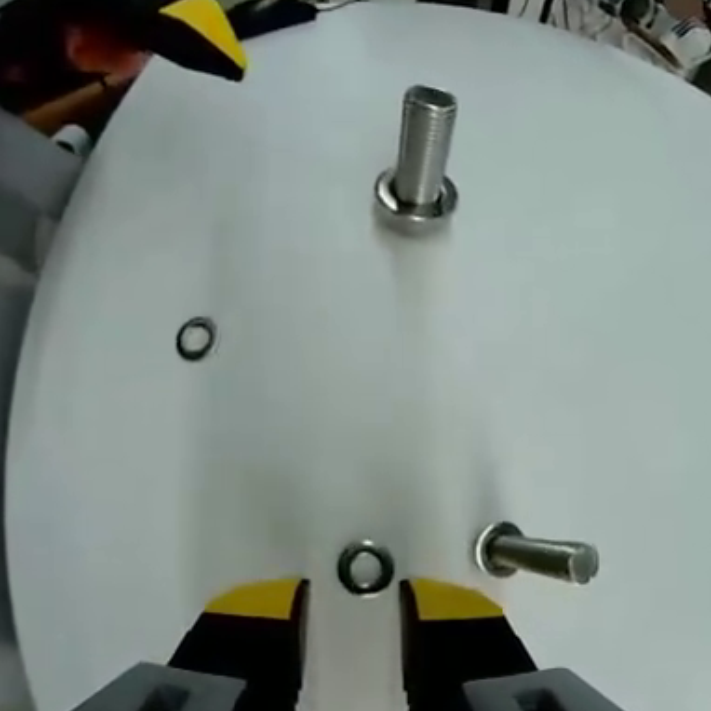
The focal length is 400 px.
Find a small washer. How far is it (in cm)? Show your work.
Position in the image: (363, 566)
Edge pixels: (340, 580), (389, 556)
Size in the image = √((389 − 340)² + (580 − 556)²) = 55 px
Actual size ≈ 1.8 cm
Distance = focal length × actual size / size in the image = 400 × 1.8 / 55 = 13.1 cm
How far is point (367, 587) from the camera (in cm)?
12.5
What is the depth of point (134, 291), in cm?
16.3
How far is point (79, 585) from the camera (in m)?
0.128
